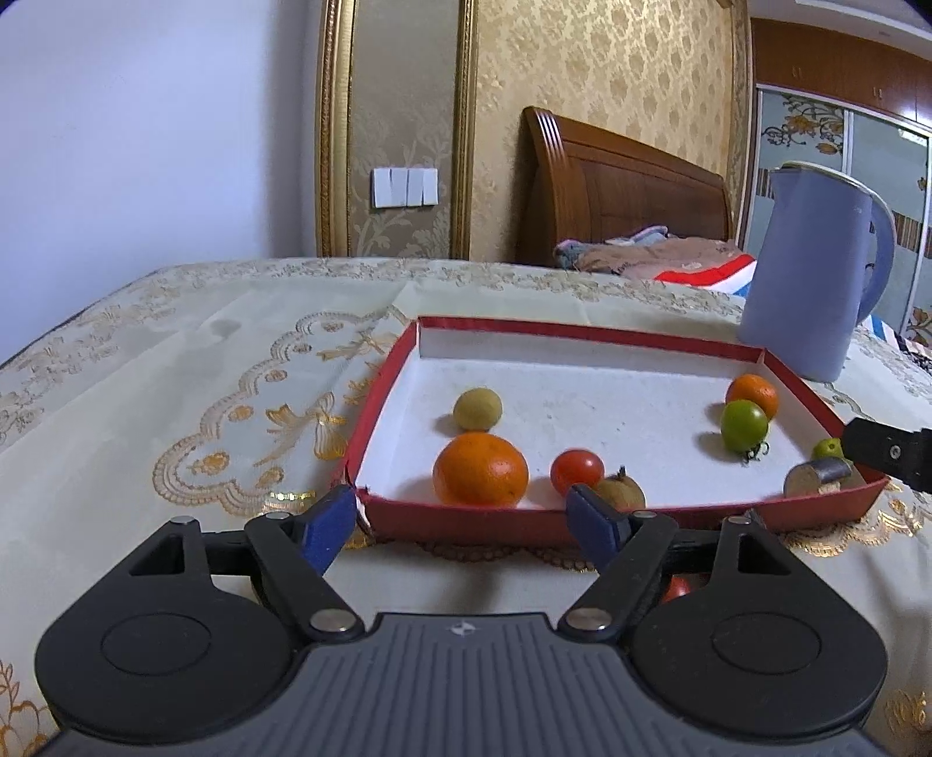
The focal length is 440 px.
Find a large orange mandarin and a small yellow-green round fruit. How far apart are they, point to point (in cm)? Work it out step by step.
Large orange mandarin: at (481, 469), depth ~ 18.5 cm
Small yellow-green round fruit: at (478, 409), depth ~ 25.3 cm
Gap in the image plane ~ 2.2 cm
Depth gap = 25.3 - 18.5 = 6.8 cm
Distance = sqrt(gap in the image plane**2 + depth gap**2) = sqrt(2.2**2 + 6.8**2) = 7.1 cm
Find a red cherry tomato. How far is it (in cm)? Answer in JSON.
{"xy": [577, 470], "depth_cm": 20.4}
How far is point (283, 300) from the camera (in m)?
0.46
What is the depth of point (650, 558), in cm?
7.7
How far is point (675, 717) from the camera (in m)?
0.04
